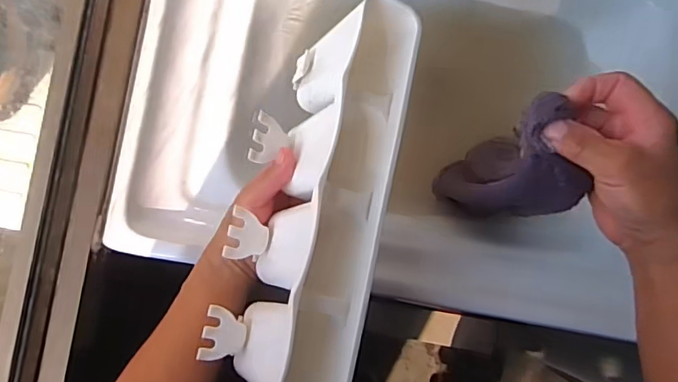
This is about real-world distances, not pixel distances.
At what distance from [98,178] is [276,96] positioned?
218mm

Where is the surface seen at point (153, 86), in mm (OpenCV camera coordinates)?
(-188, -104, 530)

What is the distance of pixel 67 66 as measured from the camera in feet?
1.631

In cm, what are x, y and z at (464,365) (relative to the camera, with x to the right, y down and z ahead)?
(27.1, 38.1, 117.5)

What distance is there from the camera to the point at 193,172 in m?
0.553

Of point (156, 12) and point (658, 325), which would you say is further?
point (156, 12)

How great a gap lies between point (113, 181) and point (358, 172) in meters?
0.243

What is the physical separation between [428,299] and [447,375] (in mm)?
776

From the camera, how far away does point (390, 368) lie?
4.213 ft

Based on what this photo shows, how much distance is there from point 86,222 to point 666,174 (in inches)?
18.44

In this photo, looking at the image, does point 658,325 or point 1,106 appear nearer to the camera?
point 658,325

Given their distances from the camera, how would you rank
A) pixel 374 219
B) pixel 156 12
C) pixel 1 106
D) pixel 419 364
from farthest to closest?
pixel 419 364, pixel 1 106, pixel 156 12, pixel 374 219

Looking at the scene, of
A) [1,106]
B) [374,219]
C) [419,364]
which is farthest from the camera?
[419,364]

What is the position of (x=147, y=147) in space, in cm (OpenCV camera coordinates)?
(-19.3, -4.3, 52.6)

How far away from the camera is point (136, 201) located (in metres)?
0.515

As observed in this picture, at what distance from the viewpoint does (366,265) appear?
0.382 meters

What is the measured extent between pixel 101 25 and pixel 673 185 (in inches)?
19.42

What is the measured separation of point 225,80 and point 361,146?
201mm

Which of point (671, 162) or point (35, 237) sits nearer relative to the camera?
point (671, 162)

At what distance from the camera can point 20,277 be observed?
0.481 meters

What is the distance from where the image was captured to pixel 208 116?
0.561m

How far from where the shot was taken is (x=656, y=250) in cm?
34.7

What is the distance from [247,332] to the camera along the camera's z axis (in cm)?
41.5
